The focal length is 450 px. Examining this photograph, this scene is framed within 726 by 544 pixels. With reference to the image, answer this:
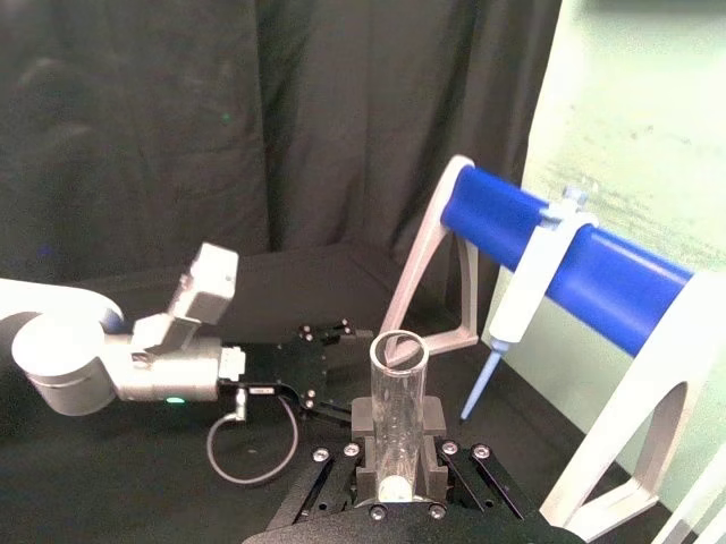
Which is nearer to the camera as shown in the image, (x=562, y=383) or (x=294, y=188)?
(x=294, y=188)

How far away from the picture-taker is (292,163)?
77.5cm

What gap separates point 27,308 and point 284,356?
0.704 feet

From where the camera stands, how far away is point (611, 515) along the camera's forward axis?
0.42 metres

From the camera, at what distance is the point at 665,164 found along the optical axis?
0.66 m

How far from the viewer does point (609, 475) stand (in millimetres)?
477

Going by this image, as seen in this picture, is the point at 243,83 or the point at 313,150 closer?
the point at 243,83

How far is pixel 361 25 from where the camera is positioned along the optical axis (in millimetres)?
687

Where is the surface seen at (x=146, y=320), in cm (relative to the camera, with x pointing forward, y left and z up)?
(36.1, 17.5, -3.8)

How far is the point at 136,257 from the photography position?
742mm

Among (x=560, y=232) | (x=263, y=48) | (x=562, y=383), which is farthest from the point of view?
(x=562, y=383)

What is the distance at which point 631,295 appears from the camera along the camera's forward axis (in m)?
0.32

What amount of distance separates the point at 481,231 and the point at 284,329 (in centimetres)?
32.7

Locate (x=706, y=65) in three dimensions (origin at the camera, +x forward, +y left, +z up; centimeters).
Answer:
(59.3, -46.0, 27.8)

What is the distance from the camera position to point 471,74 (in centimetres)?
75.8

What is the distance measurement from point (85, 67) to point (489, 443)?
69.2 cm

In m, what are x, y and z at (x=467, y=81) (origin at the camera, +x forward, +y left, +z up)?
(0.764, -0.182, 0.330)

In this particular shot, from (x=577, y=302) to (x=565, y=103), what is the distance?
0.57 meters

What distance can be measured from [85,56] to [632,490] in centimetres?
81.4

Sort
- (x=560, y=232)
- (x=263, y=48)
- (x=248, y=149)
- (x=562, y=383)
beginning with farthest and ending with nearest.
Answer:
(x=562, y=383), (x=248, y=149), (x=263, y=48), (x=560, y=232)

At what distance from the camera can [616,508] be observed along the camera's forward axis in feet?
1.40

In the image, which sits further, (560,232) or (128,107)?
(128,107)

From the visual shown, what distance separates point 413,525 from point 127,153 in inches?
27.53
